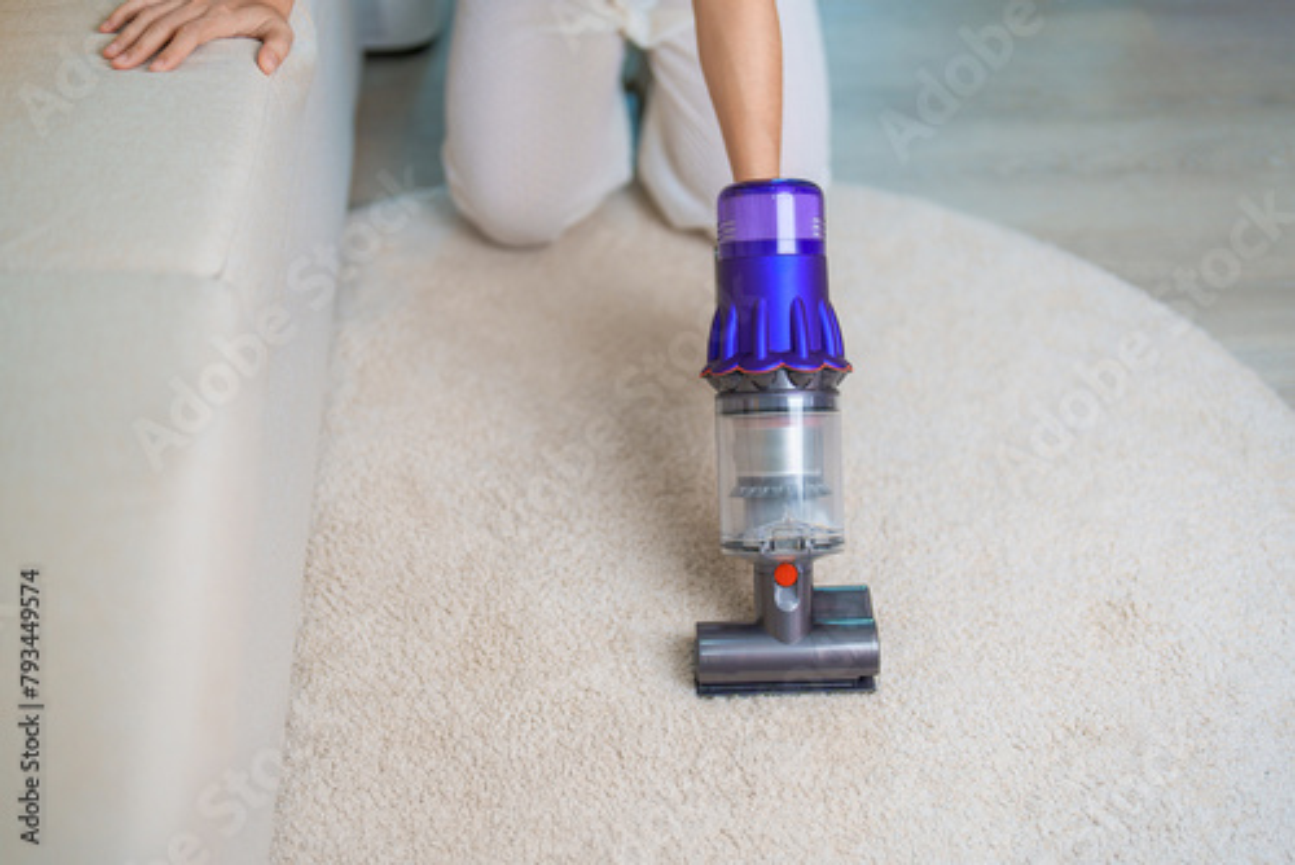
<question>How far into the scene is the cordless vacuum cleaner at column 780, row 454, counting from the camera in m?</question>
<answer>1.46 meters</answer>
